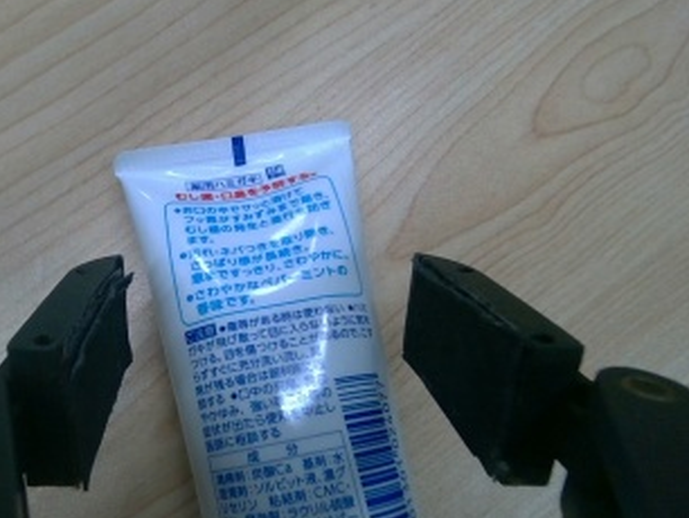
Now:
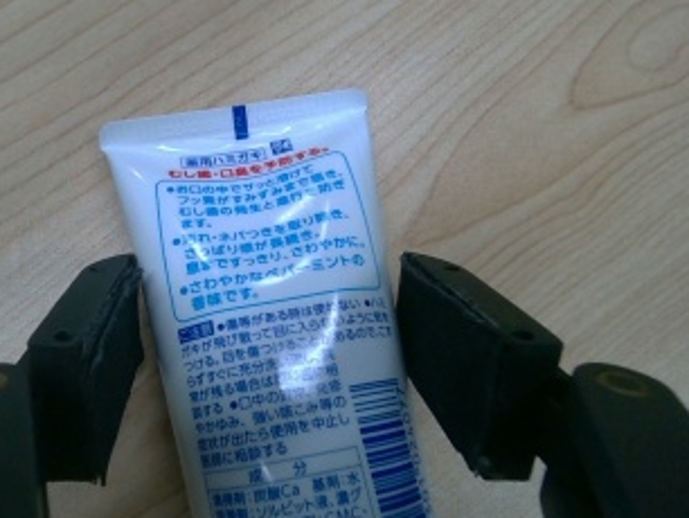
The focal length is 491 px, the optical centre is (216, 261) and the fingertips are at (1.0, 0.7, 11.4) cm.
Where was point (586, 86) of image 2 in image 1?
[546, 116]
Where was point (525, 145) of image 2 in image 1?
[493, 168]
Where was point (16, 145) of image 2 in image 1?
[40, 172]
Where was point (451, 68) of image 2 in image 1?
[426, 101]
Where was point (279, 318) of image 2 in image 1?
[273, 320]
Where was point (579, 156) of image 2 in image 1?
[542, 178]
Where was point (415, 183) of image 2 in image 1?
[396, 203]
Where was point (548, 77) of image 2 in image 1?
[512, 109]
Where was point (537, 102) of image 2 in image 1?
[503, 131]
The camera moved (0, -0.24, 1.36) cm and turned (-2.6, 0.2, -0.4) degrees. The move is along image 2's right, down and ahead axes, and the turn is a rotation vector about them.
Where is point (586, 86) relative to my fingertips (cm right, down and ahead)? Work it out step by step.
Match in image 1: (546, 116)
Lens distortion: small
Corrected for the turn = (546, 116) rotated by (2.6, -0.2, 0.4) degrees = (549, 94)
Shift in x = 549 - 586 = -37 px
Pixels from centre = 549 - 216 = 333 px
Depth = (focal length * move right - pixels from centre * move ahead) / shift = (491 * 0 - 333 * 1.36) / (-37) = (0 - 452.88) / (-37) = -452.88 / (-37) = 12.2 cm
Right of the camera = (x - centre x) * depth / focal length = (586 - 216) * 12.2 / 491 = 9.2 cm
Down from the camera = (y - centre y) * depth / focal length = (86 - 261) * 12.2 / 491 = -4.3 cm
From the fingertips = (right, down, depth) - fingertips = (9.2, -4.3, 12.2) - (1.0, 0.7, 11.4) = (8.2, -5.0, 0.8) cm
Between the fingers? no
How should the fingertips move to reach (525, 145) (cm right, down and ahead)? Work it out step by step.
Match in image 1: (493, 168)
Lens distortion: small
Corrected for the turn = (493, 168) rotated by (2.6, -0.2, 0.4) degrees = (494, 147)
Shift in x = 494 - 525 = -31 px
Pixels from centre = 494 - 216 = 278 px
Depth = (focal length * move right - pixels from centre * move ahead) / shift = (491 * 0 - 278 * 1.36) / (-31) = (0 - 378.08) / (-31) = -378.08 / (-31) = 12.2 cm
Right of the camera = (x - centre x) * depth / focal length = (525 - 216) * 12.2 / 491 = 7.7 cm
Down from the camera = (y - centre y) * depth / focal length = (145 - 261) * 12.2 / 491 = -2.9 cm
From the fingertips = (right, down, depth) - fingertips = (7.7, -2.9, 12.2) - (1.0, 0.7, 11.4) = (6.7, -3.6, 0.8) cm
Between the fingers? no
